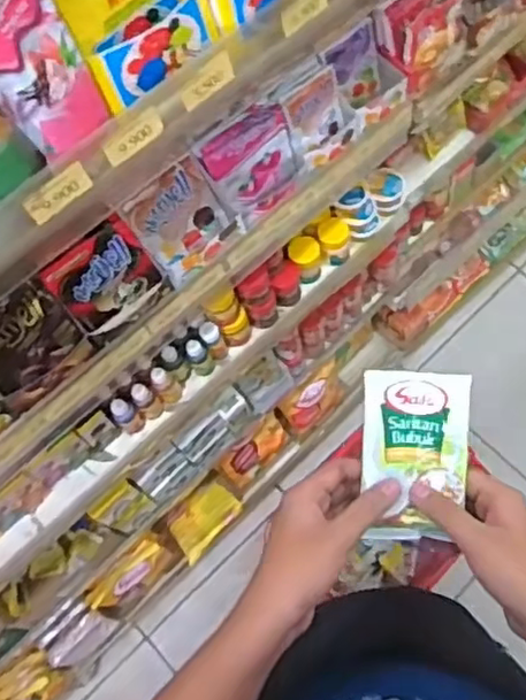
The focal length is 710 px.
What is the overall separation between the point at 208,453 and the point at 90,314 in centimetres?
52.0

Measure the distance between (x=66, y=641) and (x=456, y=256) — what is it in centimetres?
106.5

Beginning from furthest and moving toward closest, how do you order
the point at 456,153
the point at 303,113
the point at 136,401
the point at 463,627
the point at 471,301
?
the point at 471,301, the point at 456,153, the point at 136,401, the point at 303,113, the point at 463,627

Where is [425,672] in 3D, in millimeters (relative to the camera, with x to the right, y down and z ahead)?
(142, 281, 614)

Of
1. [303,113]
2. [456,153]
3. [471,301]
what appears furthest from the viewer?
[471,301]

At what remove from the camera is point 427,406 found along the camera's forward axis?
50.7 centimetres

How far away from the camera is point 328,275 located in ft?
3.46

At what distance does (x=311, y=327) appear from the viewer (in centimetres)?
118.2

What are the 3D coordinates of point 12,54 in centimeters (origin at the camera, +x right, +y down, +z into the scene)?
(-15.8, -18.9, 46.5)

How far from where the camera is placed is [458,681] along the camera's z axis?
604mm

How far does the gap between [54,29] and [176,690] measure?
0.44 m

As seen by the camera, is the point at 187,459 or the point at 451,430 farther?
the point at 187,459

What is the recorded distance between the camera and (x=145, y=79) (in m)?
0.56

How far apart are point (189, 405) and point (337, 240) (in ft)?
1.05

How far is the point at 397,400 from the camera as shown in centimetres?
51.1

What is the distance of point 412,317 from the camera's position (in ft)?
5.01

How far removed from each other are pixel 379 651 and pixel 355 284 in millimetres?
687

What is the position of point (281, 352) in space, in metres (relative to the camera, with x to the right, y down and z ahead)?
(0.033, 0.003, 1.191)

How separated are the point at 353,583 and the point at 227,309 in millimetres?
772

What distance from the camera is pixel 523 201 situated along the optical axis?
1.56 m

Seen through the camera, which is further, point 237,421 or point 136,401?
point 237,421

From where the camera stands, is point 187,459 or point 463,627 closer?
point 463,627

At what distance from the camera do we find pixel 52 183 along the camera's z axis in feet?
1.78
